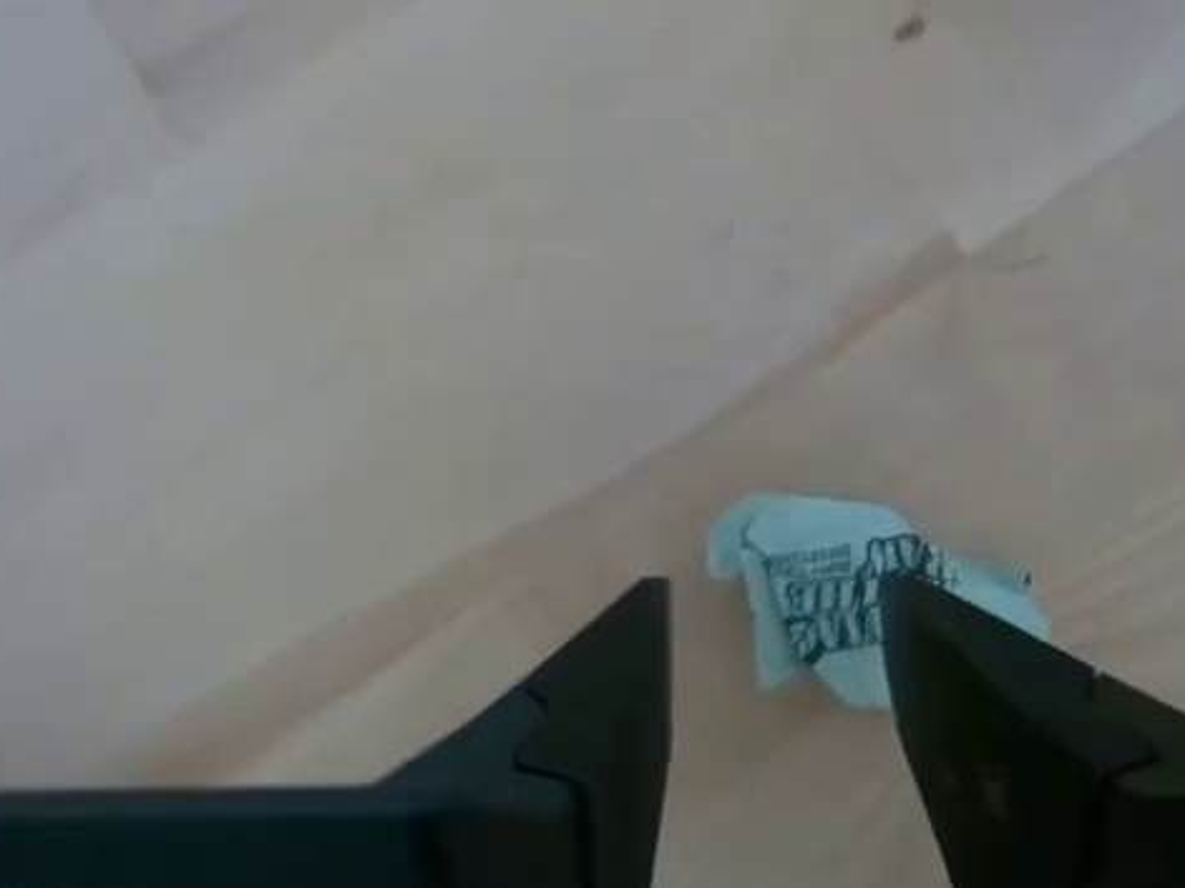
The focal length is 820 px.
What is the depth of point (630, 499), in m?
0.131
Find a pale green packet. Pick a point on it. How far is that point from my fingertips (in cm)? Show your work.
Where the fingertips would meet: at (772, 601), depth ≈ 11.0 cm
Pale green packet: at (816, 549), depth ≈ 12.3 cm
Forward = object depth - fingertip depth = 12.3 - 11.0 = 1.3 cm
Right of the fingertips ≈ 0.8 cm
Down from the fingertips ≈ -0.5 cm
Straight-line distance = √(forward² + right² + down²) = √(1.3² + 0.8² + (-0.5)²) = 1.6 cm
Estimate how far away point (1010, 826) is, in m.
0.072
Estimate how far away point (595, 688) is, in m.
0.074
